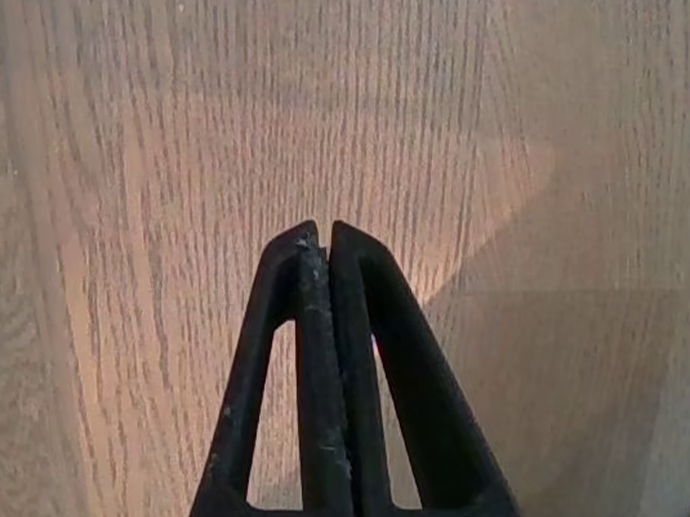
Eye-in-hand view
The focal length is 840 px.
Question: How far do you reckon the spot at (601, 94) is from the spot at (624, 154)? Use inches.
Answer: around 1.5 inches

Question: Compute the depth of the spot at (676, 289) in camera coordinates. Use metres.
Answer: around 0.518 metres

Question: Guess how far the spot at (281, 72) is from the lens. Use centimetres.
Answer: around 44.8 centimetres

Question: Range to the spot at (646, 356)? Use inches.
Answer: around 21.0 inches

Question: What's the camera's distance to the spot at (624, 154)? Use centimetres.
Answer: around 48.4 centimetres

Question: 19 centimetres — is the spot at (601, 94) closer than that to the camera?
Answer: no

